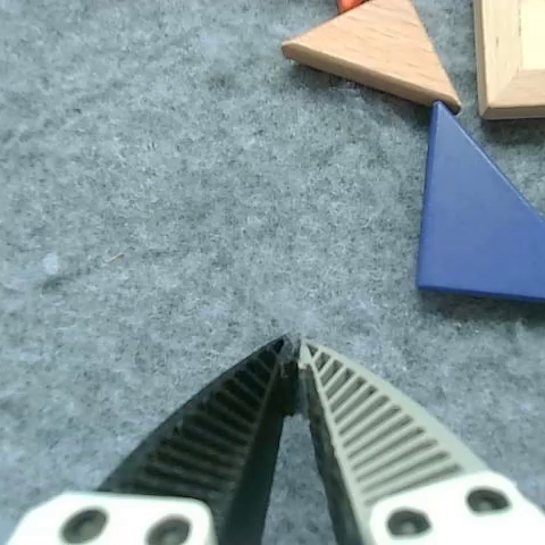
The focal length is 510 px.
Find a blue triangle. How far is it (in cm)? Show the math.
Pixel: (488, 244)
Opposite edges: (429, 288), (527, 202)
Size in pixels = √((527 − 429)² + (288 − 202)²) = 130 px
Real size ≈ 3.1 cm
Depth = focal length × real size / size in pixels = 510 × 3.1 / 130 = 12.2 cm
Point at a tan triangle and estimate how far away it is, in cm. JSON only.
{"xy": [377, 45], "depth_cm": 12.7}
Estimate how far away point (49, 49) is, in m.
0.14
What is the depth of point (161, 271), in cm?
13.7
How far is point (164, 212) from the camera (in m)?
0.14
